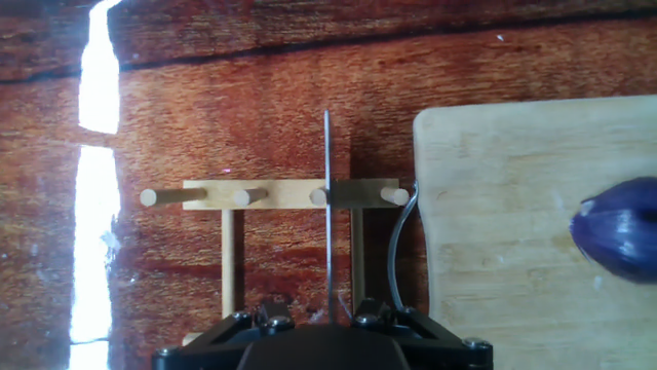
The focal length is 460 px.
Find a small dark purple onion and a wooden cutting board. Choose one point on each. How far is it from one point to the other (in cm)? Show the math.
Small dark purple onion: at (614, 221), depth ~ 31.2 cm
Wooden cutting board: at (516, 158), depth ~ 33.2 cm
Difference across the image ~ 7.1 cm
Depth difference = 33.2 - 31.2 = 2.0 cm
Total distance = sqrt(difference across the image**2 + depth difference**2) = sqrt(7.1**2 + 2.0**2) = 7.4 cm
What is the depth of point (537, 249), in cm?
33.0
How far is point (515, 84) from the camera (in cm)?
35.1
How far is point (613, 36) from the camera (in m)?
0.35
